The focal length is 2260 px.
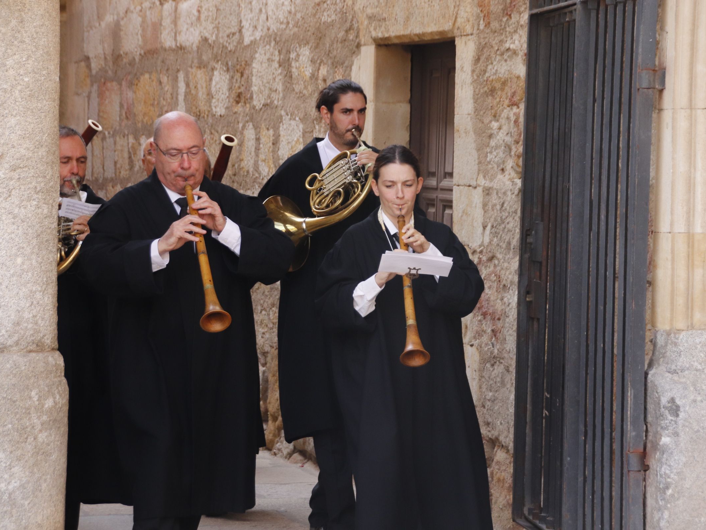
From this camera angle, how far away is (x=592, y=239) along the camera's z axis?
24.8 feet

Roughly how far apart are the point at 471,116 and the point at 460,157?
0.25 metres

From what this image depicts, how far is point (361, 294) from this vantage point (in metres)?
7.66

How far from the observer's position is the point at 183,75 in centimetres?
1609

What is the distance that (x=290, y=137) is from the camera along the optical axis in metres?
13.1

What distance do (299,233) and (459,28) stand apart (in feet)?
4.01

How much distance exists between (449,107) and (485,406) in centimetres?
176

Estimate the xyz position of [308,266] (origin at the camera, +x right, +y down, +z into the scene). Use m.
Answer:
(-0.20, 0.01, 10.05)

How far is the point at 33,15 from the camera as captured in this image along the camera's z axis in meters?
6.44

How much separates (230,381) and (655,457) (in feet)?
7.10

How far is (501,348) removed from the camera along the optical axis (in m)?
9.63

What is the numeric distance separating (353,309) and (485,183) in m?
2.23

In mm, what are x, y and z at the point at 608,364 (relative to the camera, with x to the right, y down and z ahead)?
(839, 328, 7437)

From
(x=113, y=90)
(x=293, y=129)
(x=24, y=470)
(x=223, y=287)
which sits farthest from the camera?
(x=113, y=90)

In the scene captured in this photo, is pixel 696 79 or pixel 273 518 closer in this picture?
pixel 696 79

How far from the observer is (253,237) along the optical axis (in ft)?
28.3

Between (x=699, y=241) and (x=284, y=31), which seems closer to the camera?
(x=699, y=241)

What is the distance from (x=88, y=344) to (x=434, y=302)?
232cm

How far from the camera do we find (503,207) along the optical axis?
9.52 metres

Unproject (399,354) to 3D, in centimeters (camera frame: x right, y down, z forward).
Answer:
(16, 31, 785)

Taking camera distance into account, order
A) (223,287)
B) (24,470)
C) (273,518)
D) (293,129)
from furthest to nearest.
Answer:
(293,129) > (273,518) > (223,287) > (24,470)

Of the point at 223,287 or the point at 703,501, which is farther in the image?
the point at 223,287

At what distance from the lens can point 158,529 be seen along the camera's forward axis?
8383 millimetres
